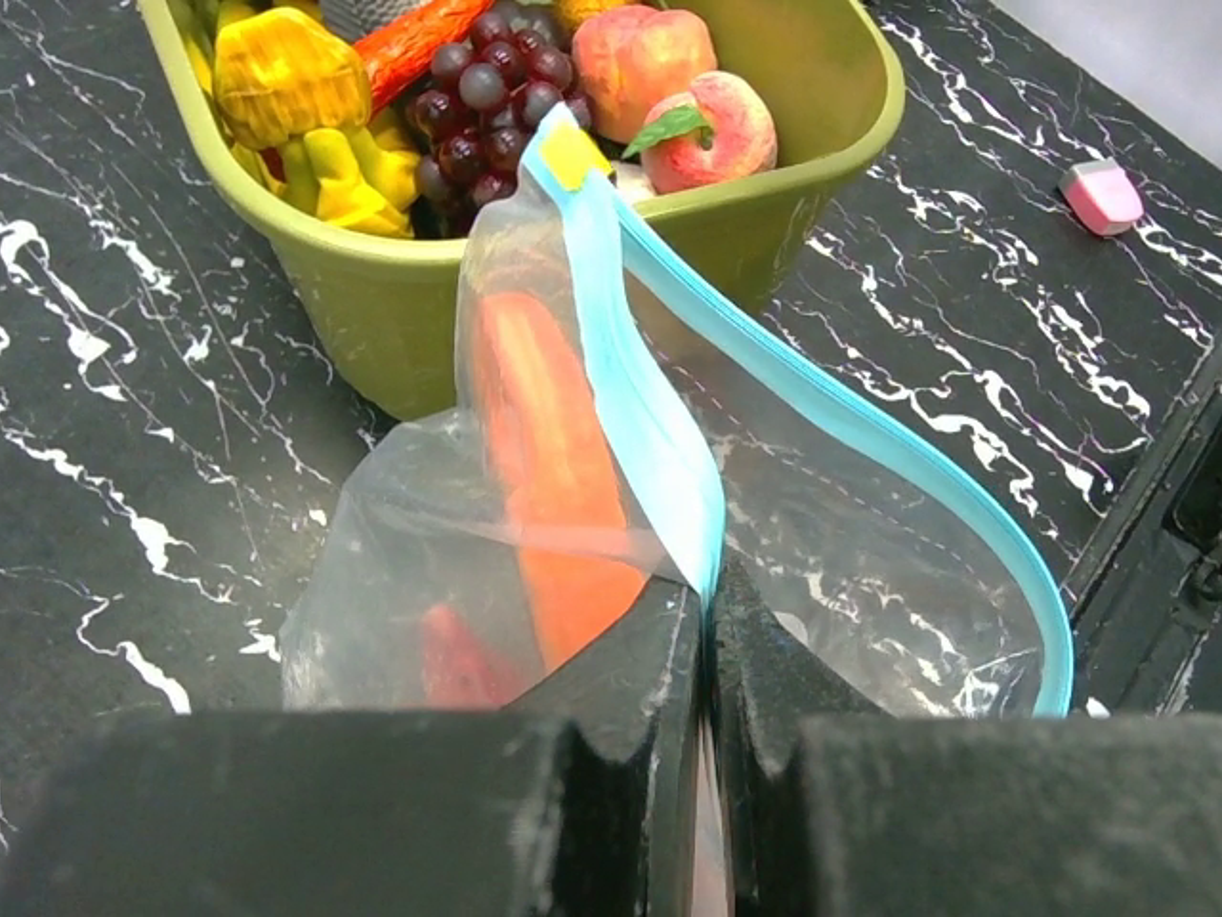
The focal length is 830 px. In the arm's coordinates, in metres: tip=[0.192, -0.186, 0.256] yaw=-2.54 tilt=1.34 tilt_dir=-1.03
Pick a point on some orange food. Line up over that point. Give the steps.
Orange food: at (545, 434)
Going straight down, the gripper lands at: (571, 751)
Gap right in the picture ~ -0.031 m
Gap up in the picture ~ 0.026 m
Picture right, in the arm's axes = (cos(yaw), sin(yaw)) = (cos(-2.54), sin(-2.54)) = (-0.824, -0.566)
Picture up, in the arm's axes = (-sin(yaw), cos(yaw)) = (0.566, -0.824)
Move = gap right * picture right + gap up * picture up = -0.031 * (-0.824, -0.566) + 0.026 * (0.566, -0.824) = (0.040, -0.004) m
Goal = tip + move = (0.192, -0.186) + (0.040, -0.004) = (0.232, -0.190) m
Distance to move = sqrt(0.040**2 + (-0.004)**2) = 0.040 m
Already lined up (within 0.02 m)? 0.040 >= 0.02, so no
